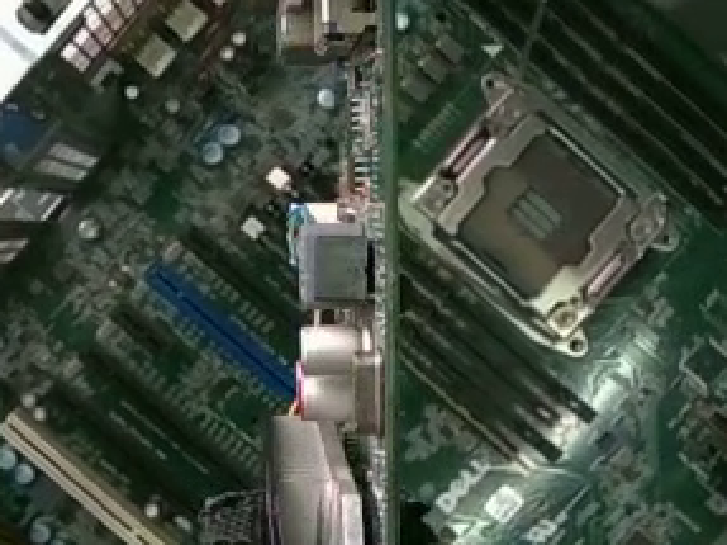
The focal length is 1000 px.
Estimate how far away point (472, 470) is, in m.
0.398
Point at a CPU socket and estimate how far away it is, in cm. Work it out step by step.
Pixel: (535, 211)
Opposite edges: (459, 145), (617, 280)
Apparent size = √((617 - 459)² + (280 - 145)²) = 208 px
Actual size ≈ 8.2 cm
Distance from the camera = focal length × actual size / apparent size = 1000 × 8.2 / 208 = 39.4 cm
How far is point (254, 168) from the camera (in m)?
0.393
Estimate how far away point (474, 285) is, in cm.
39.4
